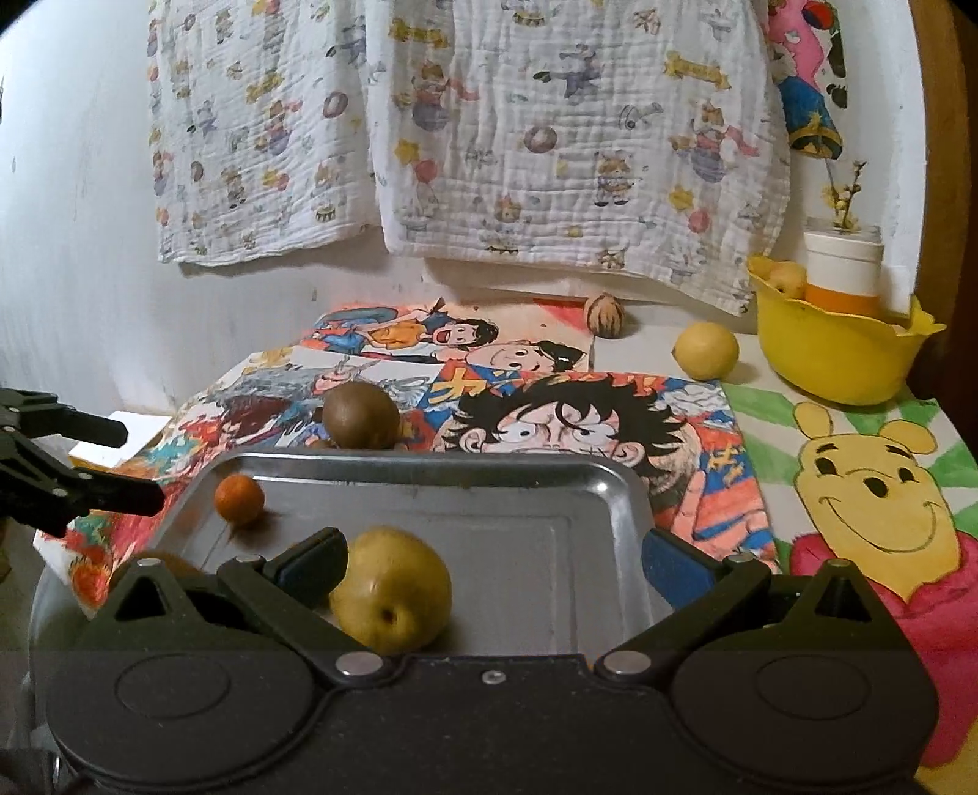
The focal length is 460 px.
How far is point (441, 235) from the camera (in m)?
0.489
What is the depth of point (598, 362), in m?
0.455
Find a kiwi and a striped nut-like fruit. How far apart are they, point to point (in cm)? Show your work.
Kiwi: at (361, 417), depth ≈ 32.1 cm
Striped nut-like fruit: at (602, 310), depth ≈ 48.8 cm
Offset in the image plane ≈ 24.7 cm
Depth offset = 48.8 − 32.1 = 16.7 cm
Distance = √(offset in the image plane² + depth offset²) = √(24.7² + 16.7²) = 29.8 cm
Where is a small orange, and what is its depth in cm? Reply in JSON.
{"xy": [239, 498], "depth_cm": 25.4}
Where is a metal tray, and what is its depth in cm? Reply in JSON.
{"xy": [538, 539], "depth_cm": 25.1}
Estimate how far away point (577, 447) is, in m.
0.326
